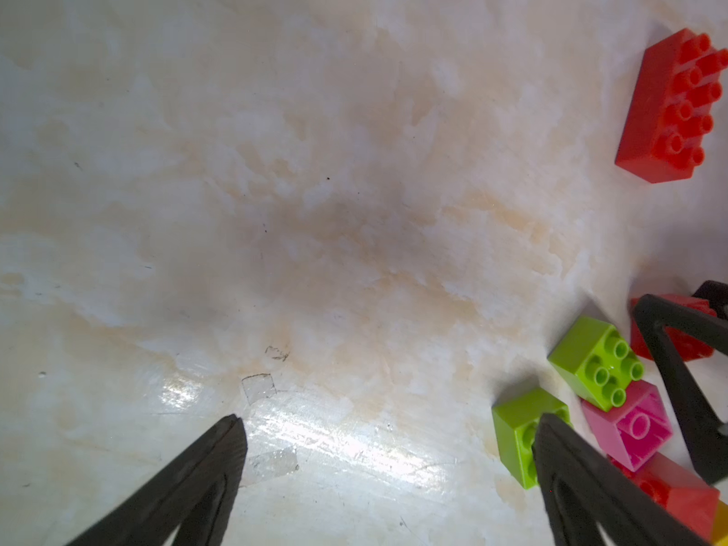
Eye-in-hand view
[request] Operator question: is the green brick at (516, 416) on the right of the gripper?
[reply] yes
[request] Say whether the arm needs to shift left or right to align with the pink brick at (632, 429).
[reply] right
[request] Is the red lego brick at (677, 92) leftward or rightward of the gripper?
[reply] right
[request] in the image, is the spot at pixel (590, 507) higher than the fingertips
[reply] no
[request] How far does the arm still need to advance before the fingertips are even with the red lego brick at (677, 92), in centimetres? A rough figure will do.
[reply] roughly 11 cm
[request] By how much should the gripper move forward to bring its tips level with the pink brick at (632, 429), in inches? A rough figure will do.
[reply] roughly 2 in
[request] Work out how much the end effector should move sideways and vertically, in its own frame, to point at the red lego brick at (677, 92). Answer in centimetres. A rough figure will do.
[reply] right: 15 cm / up: 9 cm
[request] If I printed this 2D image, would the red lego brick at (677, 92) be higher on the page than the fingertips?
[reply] yes
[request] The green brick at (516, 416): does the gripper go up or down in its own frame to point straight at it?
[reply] down
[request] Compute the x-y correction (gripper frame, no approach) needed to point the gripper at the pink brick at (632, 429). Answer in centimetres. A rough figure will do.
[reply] right: 13 cm / down: 6 cm
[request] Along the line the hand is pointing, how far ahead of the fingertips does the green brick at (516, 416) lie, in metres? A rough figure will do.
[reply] roughly 0.04 m
